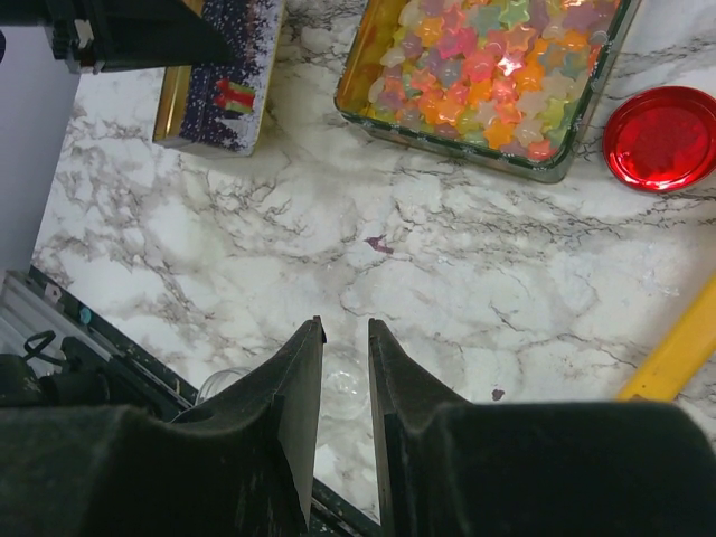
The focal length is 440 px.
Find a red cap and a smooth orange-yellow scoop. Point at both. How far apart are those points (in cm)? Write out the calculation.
Red cap: at (660, 137), depth ≈ 27.0 cm
Smooth orange-yellow scoop: at (687, 347), depth ≈ 23.4 cm
Gap across the image ≈ 12.5 cm
Depth gap = 27.0 - 23.4 = 3.6 cm
Total distance = √(gap across the image² + depth gap²) = √(12.5² + 3.6²) = 13.0 cm
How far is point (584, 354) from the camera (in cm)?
28.7
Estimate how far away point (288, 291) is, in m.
0.405
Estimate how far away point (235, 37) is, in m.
0.317
